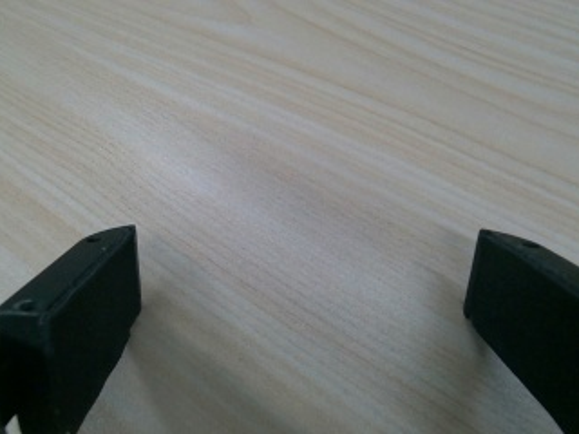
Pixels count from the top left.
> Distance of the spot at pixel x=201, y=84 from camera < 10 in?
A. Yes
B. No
A
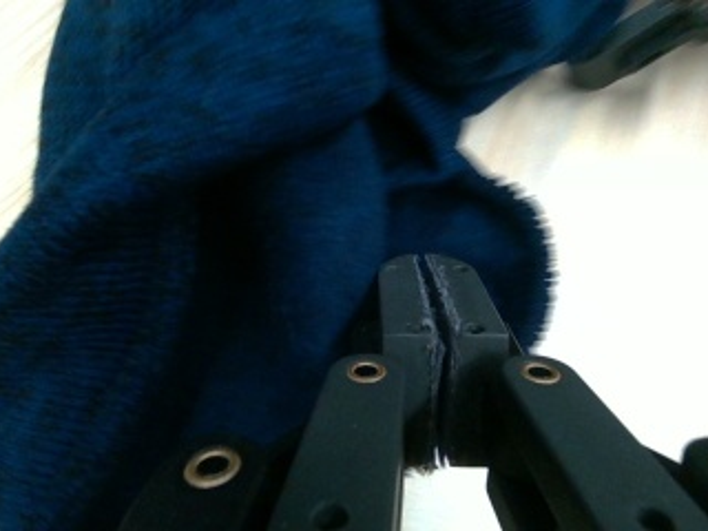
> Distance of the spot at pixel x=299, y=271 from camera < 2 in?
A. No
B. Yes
A
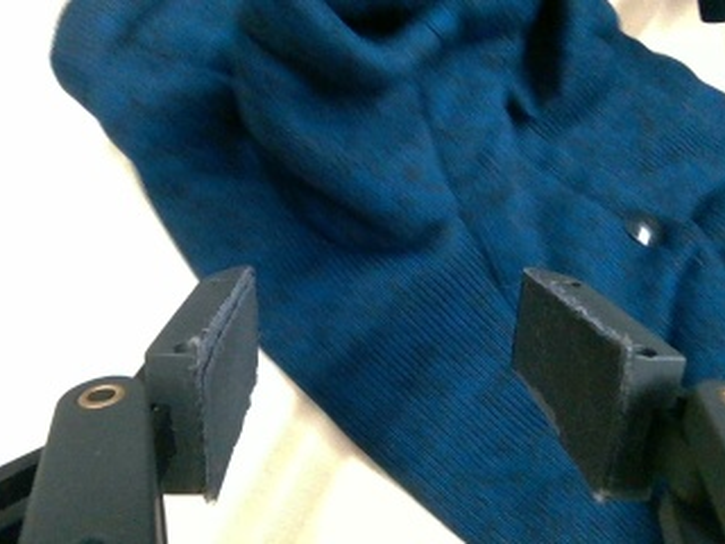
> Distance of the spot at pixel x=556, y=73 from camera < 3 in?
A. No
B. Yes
A
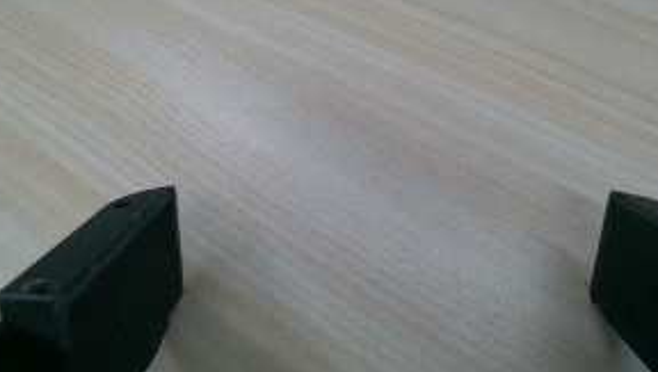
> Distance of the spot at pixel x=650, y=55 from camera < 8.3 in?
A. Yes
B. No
A
